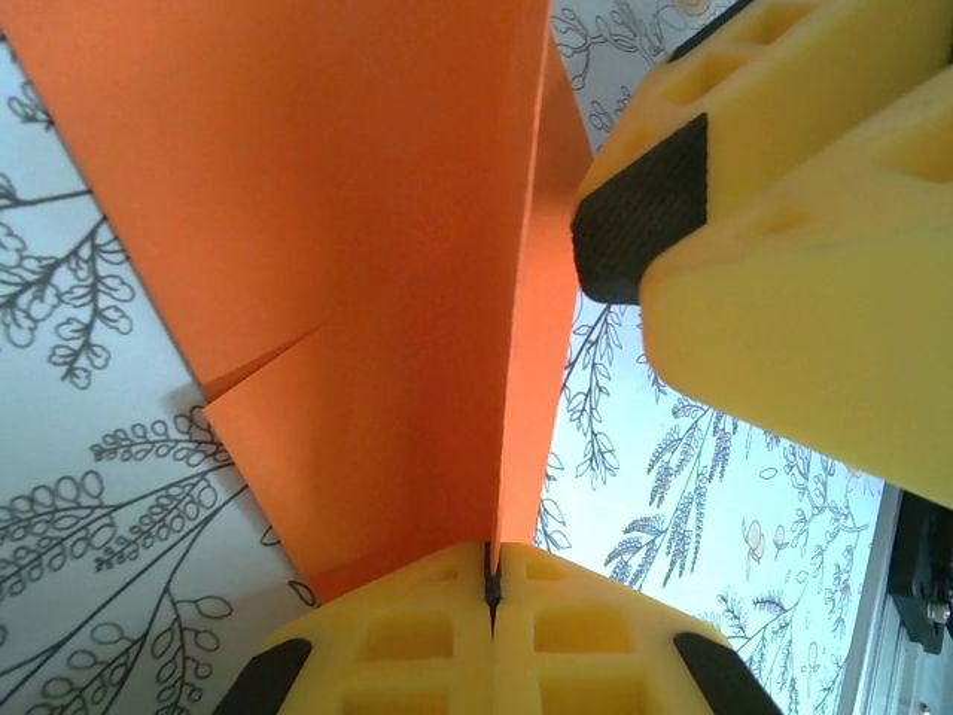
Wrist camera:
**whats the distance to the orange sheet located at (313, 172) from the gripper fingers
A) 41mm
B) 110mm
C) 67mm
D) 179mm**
C

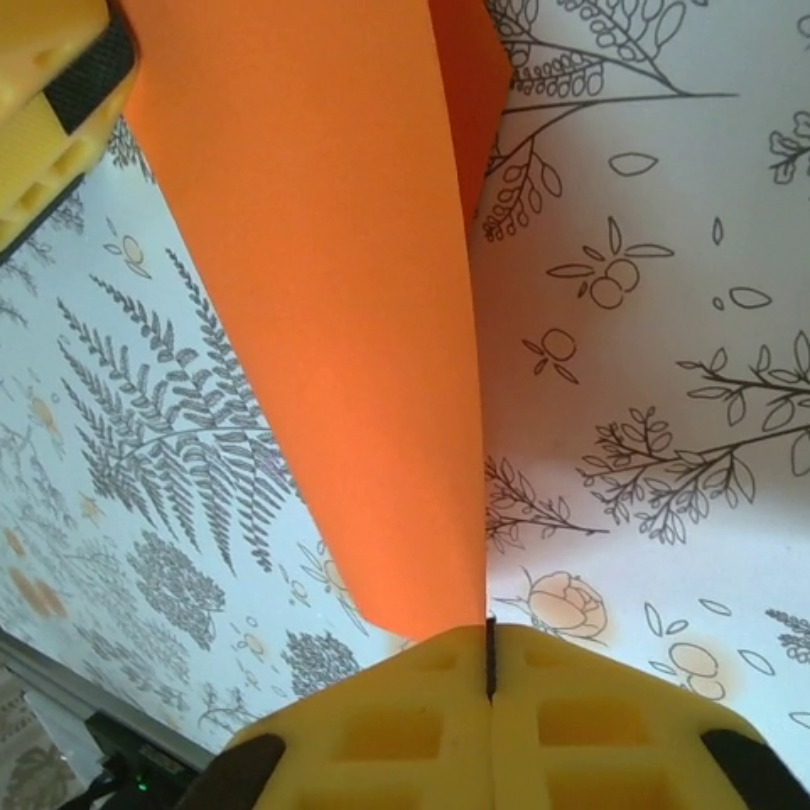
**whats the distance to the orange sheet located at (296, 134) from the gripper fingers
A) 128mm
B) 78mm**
B

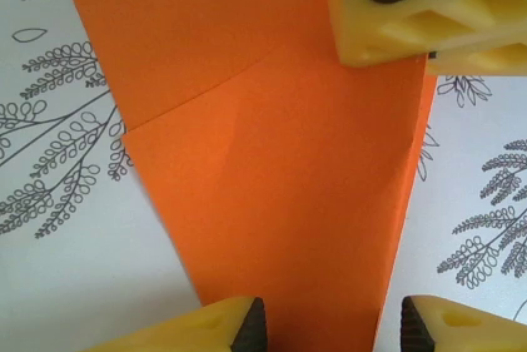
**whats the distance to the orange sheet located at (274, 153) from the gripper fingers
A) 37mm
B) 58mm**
A

